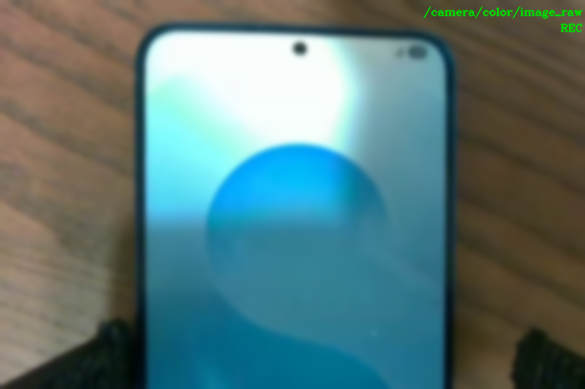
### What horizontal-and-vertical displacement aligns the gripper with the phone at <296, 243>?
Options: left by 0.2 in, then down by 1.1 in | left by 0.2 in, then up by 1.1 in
left by 0.2 in, then up by 1.1 in

